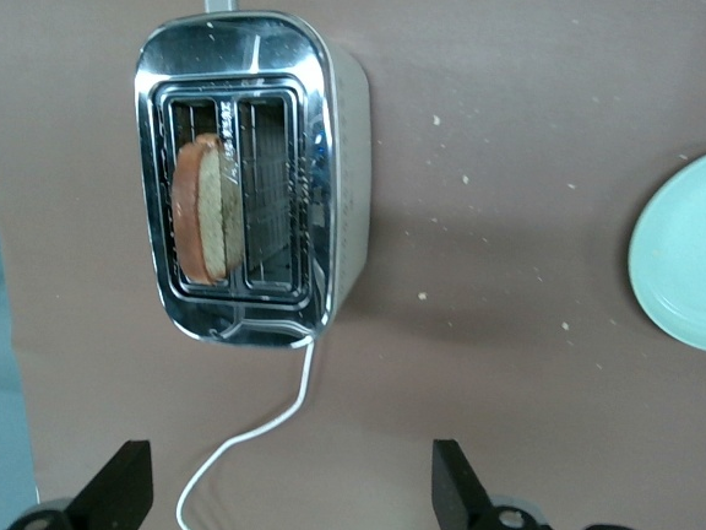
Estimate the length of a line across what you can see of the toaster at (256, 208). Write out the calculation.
True span ≈ 24.1 cm
Edge pixels: (249, 11), (261, 345)
Span in pixels = √((261 - 249)² + (345 - 11)²) = 334 px
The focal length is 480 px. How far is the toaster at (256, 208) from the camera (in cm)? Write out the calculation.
Depth = focal length · true span / span in pixels = 480 · 24.1 / 334 = 34.6 cm
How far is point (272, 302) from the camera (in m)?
0.369
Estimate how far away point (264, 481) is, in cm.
65.5
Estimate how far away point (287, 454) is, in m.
0.631
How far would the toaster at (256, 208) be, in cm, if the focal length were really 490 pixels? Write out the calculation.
Depth = focal length · true span / span in pixels = 490 · 24.1 / 334 = 35.4 cm
